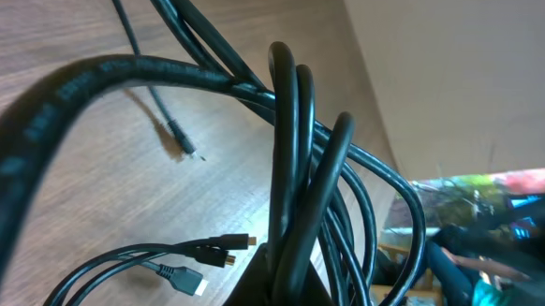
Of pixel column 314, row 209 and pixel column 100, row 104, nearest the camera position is pixel column 314, row 209.
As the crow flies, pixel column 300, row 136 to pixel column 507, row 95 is 0.76 metres.
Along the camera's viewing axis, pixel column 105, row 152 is 0.27 metres out.
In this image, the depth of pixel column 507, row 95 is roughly 0.63 metres.
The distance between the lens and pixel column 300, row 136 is 0.08 metres.
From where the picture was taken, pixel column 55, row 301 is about 0.22 metres away.
